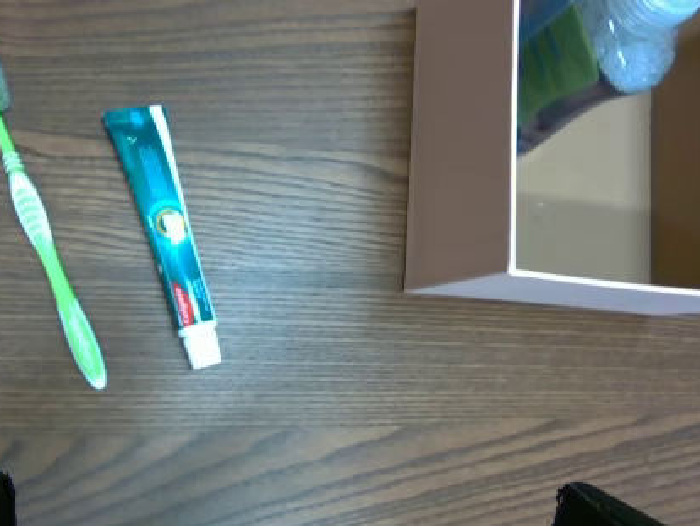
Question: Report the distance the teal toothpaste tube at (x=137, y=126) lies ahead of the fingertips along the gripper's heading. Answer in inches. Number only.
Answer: 9.3

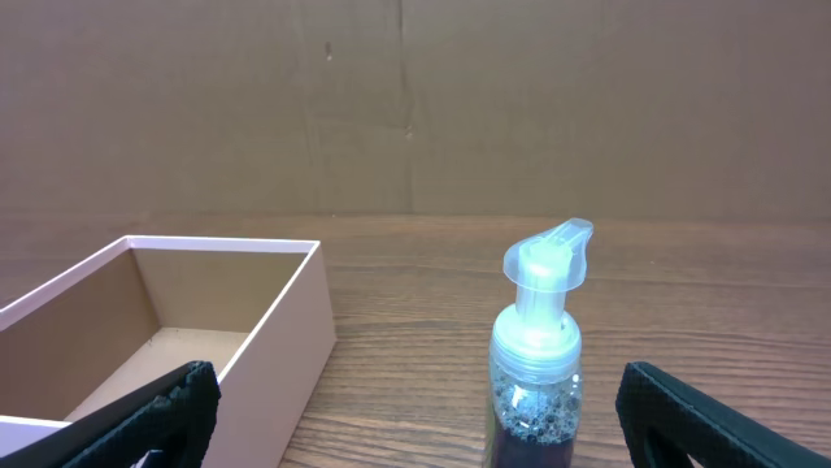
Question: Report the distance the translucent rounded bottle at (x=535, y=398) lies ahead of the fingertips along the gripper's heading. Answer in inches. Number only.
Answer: 2.7

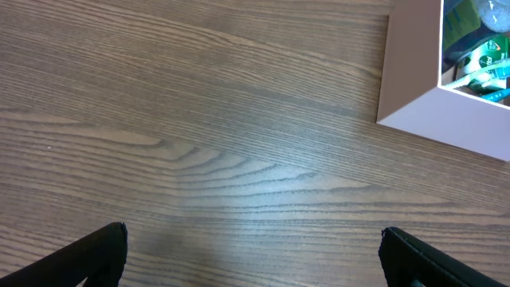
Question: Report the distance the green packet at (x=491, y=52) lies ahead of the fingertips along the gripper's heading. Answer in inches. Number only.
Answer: 11.9

